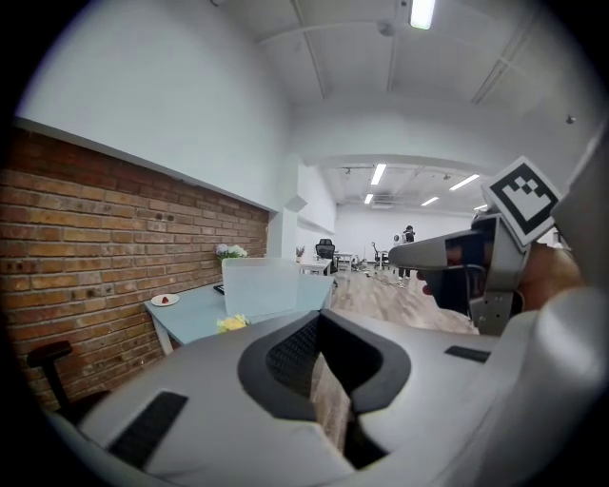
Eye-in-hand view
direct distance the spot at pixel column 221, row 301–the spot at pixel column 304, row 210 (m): 1.98
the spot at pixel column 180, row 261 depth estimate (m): 0.67
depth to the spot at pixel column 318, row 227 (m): 3.65
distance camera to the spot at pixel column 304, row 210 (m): 2.43
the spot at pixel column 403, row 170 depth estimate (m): 3.32
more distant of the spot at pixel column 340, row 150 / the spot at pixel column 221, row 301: spot at pixel column 340, row 150
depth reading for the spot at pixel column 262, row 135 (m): 1.14
